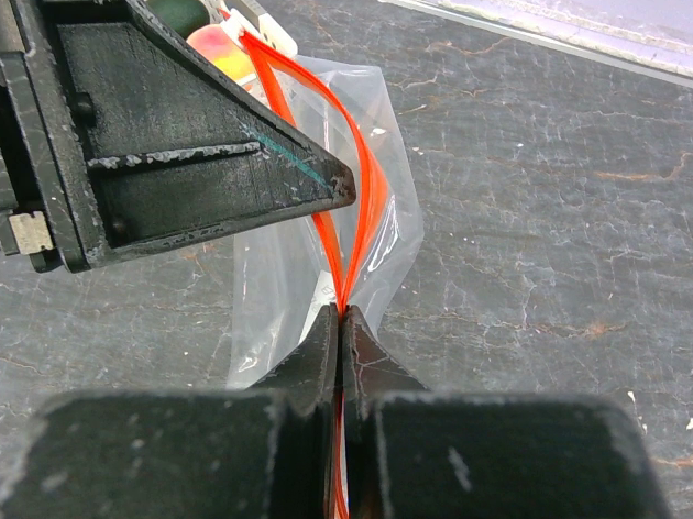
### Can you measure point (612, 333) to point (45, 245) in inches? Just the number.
15.9

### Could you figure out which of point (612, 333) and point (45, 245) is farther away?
point (612, 333)

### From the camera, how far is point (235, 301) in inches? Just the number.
14.5

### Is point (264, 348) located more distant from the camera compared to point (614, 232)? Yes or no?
no

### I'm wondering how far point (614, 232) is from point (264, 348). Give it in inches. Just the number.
13.4

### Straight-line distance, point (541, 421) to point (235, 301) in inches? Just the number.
13.9

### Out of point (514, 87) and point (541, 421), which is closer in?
point (541, 421)

